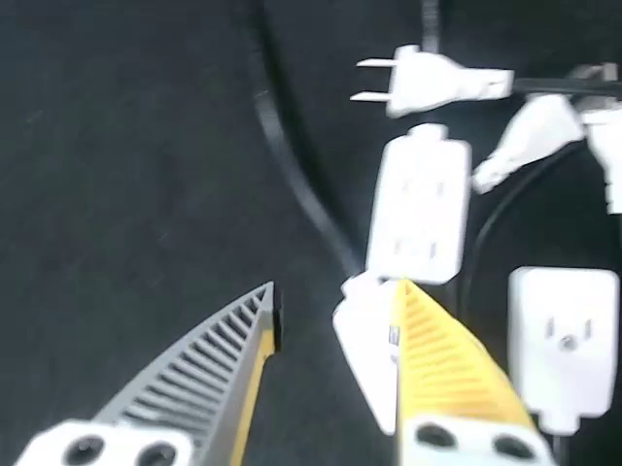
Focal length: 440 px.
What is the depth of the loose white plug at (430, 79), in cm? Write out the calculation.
Real size ≈ 2.2 cm
Endpoints: (425, 51), (436, 107)
Size in pixels = sqrt((436 - 425)^2 + (107 - 51)^2) = 57 px
Distance from the camera = focal length * real size / size in pixels = 440 * 2.2 / 57 = 17.0 cm
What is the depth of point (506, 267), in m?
0.176
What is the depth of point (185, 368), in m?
0.091
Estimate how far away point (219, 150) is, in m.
0.189
